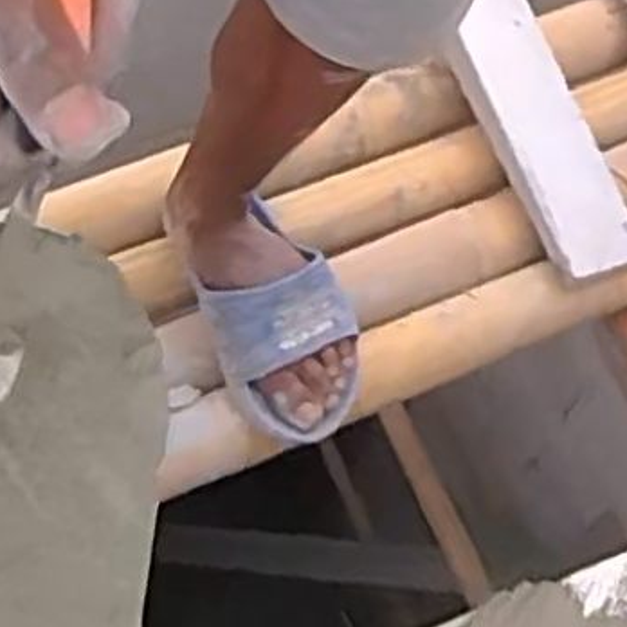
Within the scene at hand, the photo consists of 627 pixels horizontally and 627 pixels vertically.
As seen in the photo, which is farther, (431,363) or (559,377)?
(559,377)

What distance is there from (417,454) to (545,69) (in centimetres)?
153.7

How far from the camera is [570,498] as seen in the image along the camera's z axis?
252.7 cm

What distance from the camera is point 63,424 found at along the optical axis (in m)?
0.341

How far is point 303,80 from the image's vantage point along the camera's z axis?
66.4 cm

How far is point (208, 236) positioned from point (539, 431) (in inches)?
84.05

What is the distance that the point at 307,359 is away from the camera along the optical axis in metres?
0.911

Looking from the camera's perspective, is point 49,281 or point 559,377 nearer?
point 49,281

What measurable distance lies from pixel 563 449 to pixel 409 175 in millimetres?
1656

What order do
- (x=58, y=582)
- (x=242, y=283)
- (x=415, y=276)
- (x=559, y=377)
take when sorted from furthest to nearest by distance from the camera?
(x=559, y=377) > (x=415, y=276) > (x=242, y=283) > (x=58, y=582)

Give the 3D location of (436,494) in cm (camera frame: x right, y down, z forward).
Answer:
(25.5, 37.3, 239.8)

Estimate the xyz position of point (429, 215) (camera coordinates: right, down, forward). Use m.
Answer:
(0.104, -0.088, 1.016)

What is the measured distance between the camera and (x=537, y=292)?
3.231 ft

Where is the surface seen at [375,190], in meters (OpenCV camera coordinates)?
(0.056, -0.112, 1.024)

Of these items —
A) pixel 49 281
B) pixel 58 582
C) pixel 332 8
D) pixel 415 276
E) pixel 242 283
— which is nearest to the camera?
pixel 58 582

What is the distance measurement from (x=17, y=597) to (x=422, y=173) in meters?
0.770

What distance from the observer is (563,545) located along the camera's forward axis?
252.2 centimetres

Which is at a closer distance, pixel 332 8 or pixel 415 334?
pixel 332 8

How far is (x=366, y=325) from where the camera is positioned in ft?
3.161

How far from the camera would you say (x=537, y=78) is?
99.5cm

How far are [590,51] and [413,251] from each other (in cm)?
29.8

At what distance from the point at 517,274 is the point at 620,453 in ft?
5.213

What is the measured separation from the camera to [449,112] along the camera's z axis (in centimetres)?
104.8
